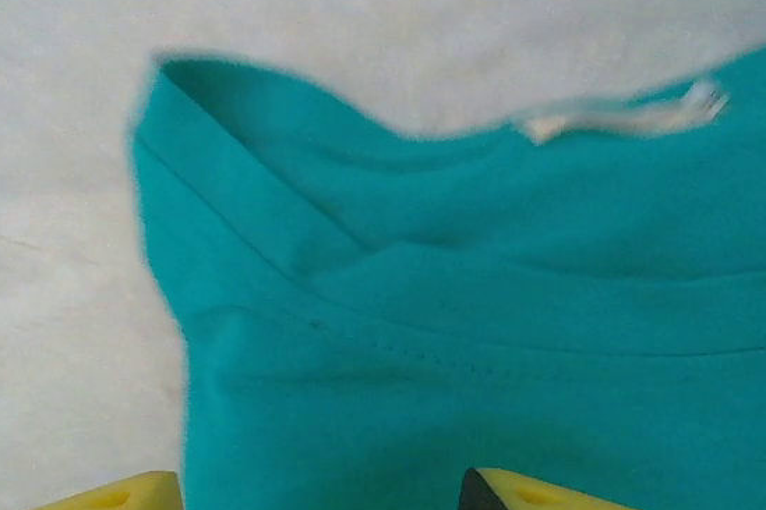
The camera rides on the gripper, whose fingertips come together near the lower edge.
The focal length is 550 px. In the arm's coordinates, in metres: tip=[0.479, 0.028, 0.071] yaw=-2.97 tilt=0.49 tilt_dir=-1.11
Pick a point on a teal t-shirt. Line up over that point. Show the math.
Teal t-shirt: pixel (408, 312)
Spot straight below the gripper: (351, 425)
Offset right in the picture: about 0.015 m
Offset up in the picture: about 0.031 m
Picture right, in the arm's axes = (cos(yaw), sin(yaw)) = (cos(-2.97), sin(-2.97)) = (-0.985, -0.171)
Picture up, in the arm's axes = (-sin(yaw), cos(yaw)) = (0.171, -0.985)
Move = offset right * picture right + offset up * picture up = 0.015 * (-0.985, -0.171) + 0.031 * (0.171, -0.985) = (-0.009, -0.033) m
New position = tip + move = (0.479, 0.028) + (-0.009, -0.033) = (0.470, -0.005) m
Distance to move = sqrt((-0.009)^2 + (-0.033)^2) = 0.034 m
Already lined up (within 0.02 m)? 0.034 >= 0.02, so no
